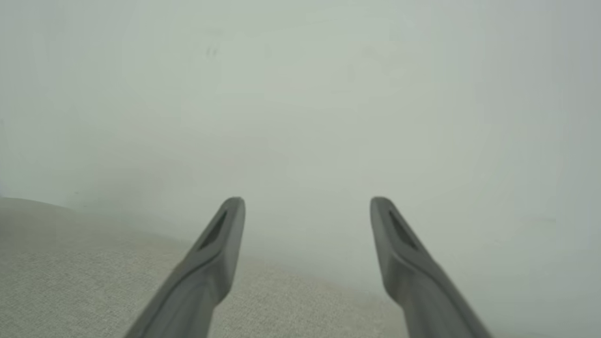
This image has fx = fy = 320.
(1) what depth is the spot at (357, 54) at
I need it in centimeters.
Solution: 46.7cm
(2) Are the camera and the spot at (521, 132) more than 19cm apart?
Solution: Yes
(3) Depth estimate for the spot at (512, 119), please. I need it in centimeters.
Solution: 41.5cm
(4) Taking depth into account, what's the distance between the spot at (521, 132) and the spot at (418, 47) (centimeters)?
Solution: 17.8cm
(5) So how far away from us is the spot at (214, 152) in this picture (centimeters)?
Solution: 58.9cm
(6) Which sits closer to the camera, the spot at (590, 303) or the spot at (197, 273), in this frame?
Solution: The spot at (197, 273)
(7) Tell me the distance between the camera and the spot at (418, 47). I need it in centimeters.
Solution: 43.7cm
(8) The spot at (512, 119) is how far from the spot at (590, 303) (centimeters)?
Solution: 29.3cm
